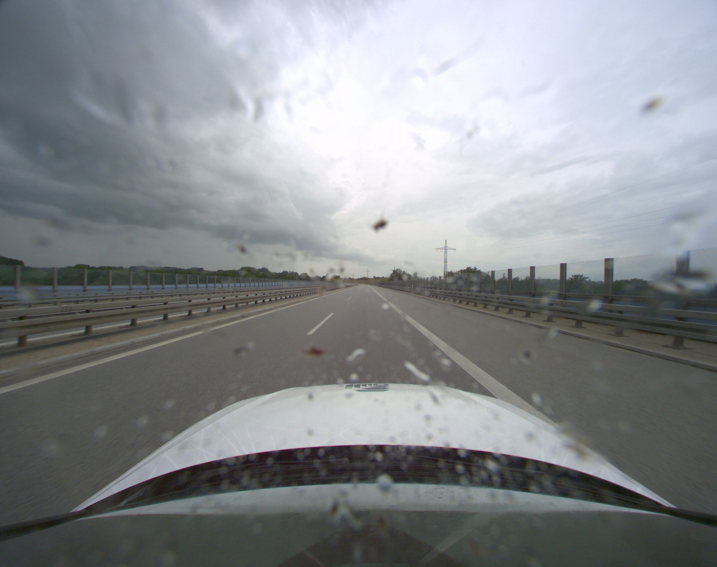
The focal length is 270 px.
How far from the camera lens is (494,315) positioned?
1229 cm

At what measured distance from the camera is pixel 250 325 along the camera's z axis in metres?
10.2

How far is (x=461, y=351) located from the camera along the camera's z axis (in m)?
6.01

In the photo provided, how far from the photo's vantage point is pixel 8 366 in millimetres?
4778

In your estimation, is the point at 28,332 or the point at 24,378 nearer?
the point at 24,378

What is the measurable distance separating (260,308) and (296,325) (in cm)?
695

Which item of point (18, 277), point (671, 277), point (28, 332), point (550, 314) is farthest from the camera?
point (18, 277)

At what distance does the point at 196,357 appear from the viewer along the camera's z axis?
5.71m

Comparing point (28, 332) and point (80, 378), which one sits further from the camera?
point (28, 332)

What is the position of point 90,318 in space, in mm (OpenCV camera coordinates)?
(-6906, 921, 6795)

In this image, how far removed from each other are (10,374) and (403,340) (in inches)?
298

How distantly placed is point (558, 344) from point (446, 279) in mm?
20447

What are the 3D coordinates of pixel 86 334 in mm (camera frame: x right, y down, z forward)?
(-7244, 1365, 7024)

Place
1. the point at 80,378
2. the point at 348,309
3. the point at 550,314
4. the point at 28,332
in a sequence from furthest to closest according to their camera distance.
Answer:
the point at 348,309 > the point at 550,314 > the point at 28,332 > the point at 80,378

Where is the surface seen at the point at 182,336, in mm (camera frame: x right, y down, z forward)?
(-5517, 1634, 8166)

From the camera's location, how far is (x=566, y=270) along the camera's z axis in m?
10.7

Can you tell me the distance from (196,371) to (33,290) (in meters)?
23.0

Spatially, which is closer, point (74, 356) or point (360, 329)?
point (74, 356)

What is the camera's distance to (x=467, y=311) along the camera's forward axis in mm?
14045

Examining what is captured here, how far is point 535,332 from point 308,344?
6.63 m

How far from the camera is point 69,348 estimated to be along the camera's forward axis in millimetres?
5922

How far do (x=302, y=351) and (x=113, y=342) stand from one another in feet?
16.2

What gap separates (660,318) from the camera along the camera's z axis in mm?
5867
